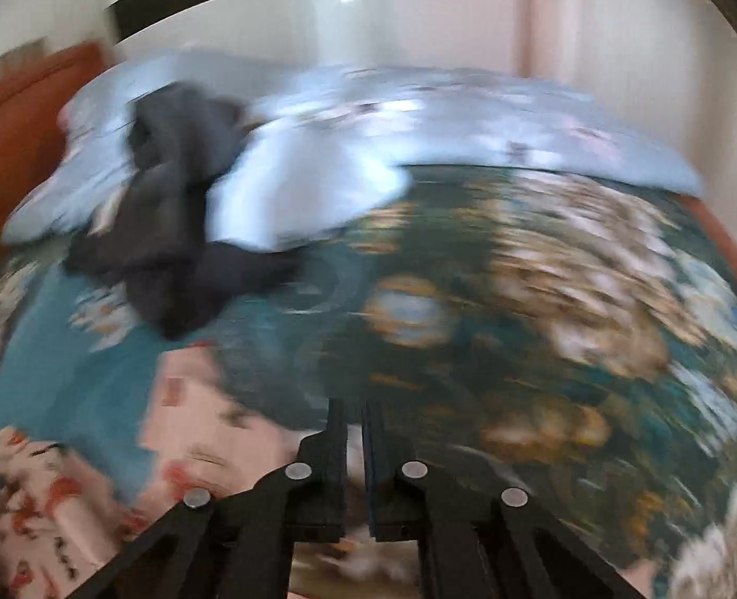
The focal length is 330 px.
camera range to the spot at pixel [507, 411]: 0.221 m.
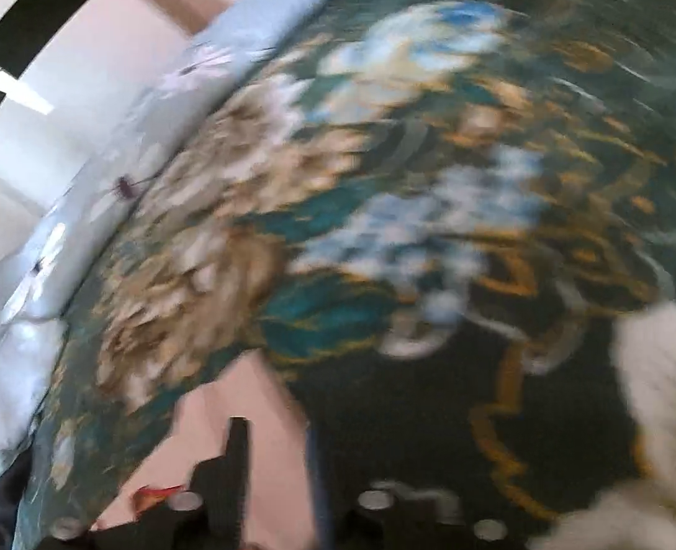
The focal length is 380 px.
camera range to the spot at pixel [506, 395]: 0.112 m.
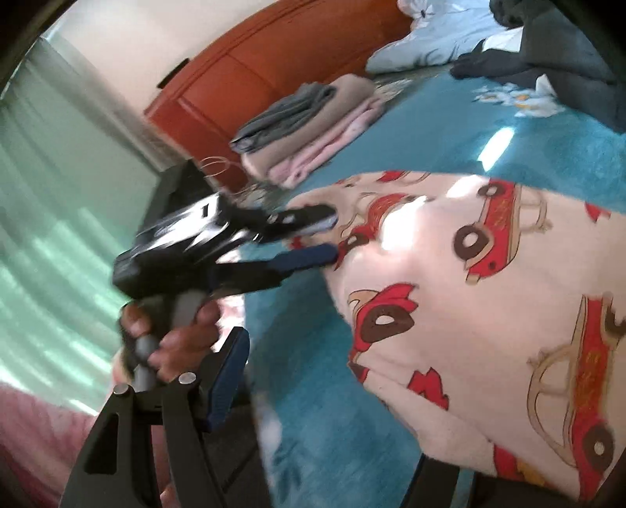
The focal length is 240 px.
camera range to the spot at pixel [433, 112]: 0.293 m.
